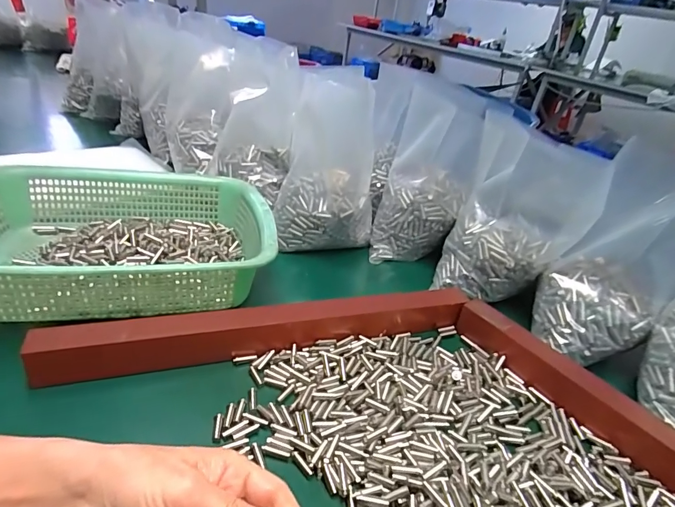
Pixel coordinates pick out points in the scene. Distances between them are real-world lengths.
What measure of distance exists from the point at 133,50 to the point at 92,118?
19.7 cm

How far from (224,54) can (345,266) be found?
0.397 m

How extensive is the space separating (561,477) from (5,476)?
0.352 m

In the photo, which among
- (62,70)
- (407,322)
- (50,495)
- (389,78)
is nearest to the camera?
(50,495)

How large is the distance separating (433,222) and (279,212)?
0.650 feet

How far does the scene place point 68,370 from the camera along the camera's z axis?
1.044 feet

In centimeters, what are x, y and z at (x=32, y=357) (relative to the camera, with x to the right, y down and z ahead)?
(-22.2, 7.6, 29.9)

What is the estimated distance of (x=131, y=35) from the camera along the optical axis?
29.74 inches

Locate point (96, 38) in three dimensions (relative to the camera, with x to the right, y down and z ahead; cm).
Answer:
(-49.0, -43.5, 83.0)

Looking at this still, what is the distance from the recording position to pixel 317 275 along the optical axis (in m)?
0.548

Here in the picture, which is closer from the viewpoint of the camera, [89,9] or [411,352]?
[411,352]

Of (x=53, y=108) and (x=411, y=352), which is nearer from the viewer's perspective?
(x=411, y=352)

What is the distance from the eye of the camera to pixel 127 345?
32.1 centimetres

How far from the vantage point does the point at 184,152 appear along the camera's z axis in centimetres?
64.7

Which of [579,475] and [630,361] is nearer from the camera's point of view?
[579,475]

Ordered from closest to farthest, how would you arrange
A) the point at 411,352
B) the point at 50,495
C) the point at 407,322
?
1. the point at 50,495
2. the point at 411,352
3. the point at 407,322

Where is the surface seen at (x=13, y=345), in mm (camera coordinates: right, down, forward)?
(-271, 77, 343)

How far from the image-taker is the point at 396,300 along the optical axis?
419 millimetres

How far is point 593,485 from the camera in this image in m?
0.302

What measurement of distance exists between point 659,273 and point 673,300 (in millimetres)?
27

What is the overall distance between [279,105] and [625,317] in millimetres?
456

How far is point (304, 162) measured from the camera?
569mm

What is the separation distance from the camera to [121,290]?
0.354m
